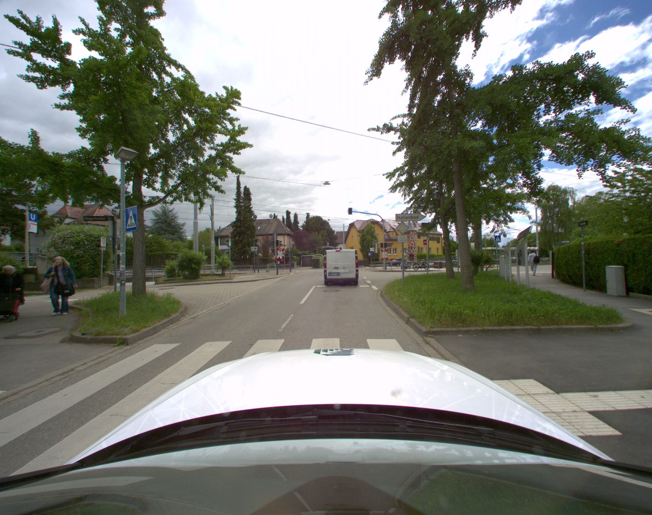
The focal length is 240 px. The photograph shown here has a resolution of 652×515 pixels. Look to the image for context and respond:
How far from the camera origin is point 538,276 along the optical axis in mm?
15788

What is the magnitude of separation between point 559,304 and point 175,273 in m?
21.9

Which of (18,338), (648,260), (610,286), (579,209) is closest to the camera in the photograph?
(18,338)

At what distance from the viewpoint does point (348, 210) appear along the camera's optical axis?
2501 centimetres

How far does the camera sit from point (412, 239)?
58.5 m

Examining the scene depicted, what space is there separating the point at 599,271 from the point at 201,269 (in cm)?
2158

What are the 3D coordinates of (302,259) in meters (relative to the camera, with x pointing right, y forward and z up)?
(-5.98, 51.52, -0.62)

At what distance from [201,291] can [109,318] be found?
23.0 feet

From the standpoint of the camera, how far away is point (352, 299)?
872cm

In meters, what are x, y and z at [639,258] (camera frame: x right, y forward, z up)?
(9.35, 7.39, -0.08)

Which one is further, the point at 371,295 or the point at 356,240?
the point at 356,240

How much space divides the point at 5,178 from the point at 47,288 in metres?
2.95

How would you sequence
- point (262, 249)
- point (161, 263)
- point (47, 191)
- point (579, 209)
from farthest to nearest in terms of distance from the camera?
point (579, 209) → point (262, 249) → point (161, 263) → point (47, 191)

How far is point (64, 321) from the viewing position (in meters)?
6.35

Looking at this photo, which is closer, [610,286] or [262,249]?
[610,286]

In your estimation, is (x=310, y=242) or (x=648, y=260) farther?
(x=310, y=242)

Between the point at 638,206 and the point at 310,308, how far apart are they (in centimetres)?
2253

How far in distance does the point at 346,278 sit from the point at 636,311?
919 centimetres

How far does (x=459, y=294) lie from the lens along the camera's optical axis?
6409 mm

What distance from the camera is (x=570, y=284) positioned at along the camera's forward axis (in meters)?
11.7

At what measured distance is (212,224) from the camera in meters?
30.3

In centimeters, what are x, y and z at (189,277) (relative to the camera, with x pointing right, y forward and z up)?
(-1040, 1800, -157)

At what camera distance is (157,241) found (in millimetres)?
38702
